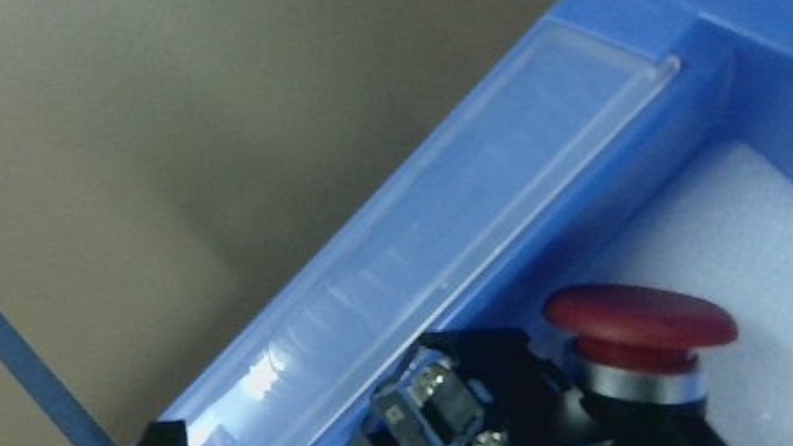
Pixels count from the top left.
Q: Find the depth of the red mushroom-capped button located at <633, 328>. Measure in cm. Roughly is fine. Digits only.
A: 15
Q: how long is the red mushroom-capped button located at <633, 328> actually, not in the image
Measure in cm. Roughly is fine. Digits only.
A: 4
